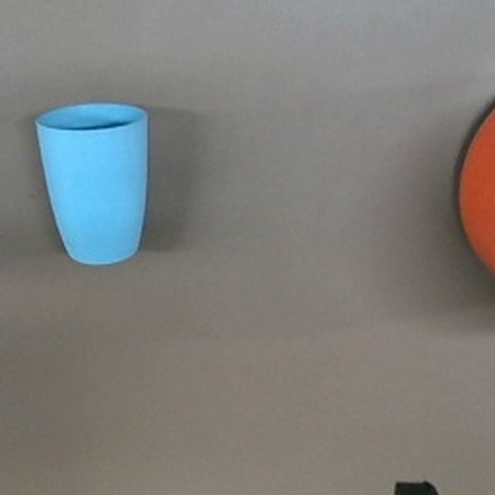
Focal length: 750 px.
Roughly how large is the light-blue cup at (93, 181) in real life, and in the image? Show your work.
Actual size ≈ 12.2 cm
Opposite edges: (93, 103), (93, 264)
Size in pixels = 264 - 103 = 161 px
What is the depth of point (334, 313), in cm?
62.3
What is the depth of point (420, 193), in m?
0.59
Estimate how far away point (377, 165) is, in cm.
58.4
